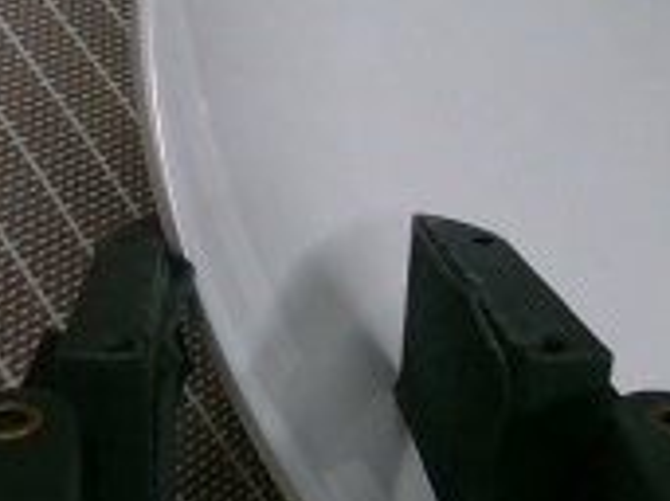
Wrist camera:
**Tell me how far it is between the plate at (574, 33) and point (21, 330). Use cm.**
roughly 12.0 centimetres

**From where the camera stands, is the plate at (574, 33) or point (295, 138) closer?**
point (295, 138)

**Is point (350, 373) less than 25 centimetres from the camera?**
yes

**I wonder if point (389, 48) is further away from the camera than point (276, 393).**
yes

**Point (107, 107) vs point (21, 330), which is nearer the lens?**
point (21, 330)

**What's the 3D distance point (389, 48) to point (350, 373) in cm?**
roughly 6.4 centimetres

